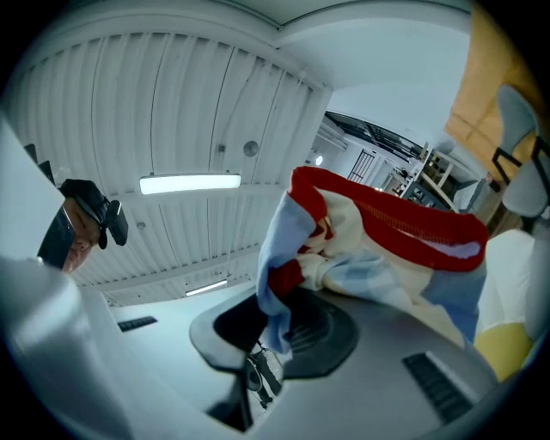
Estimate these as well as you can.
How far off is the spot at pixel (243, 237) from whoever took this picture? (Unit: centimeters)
252.7 cm
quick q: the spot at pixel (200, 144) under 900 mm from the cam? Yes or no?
no
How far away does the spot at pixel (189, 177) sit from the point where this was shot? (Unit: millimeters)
1042 mm
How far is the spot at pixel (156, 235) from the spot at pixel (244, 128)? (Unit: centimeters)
181.9 cm
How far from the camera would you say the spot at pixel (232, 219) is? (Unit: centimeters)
207.0 cm
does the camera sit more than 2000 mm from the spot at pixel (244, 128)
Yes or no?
no
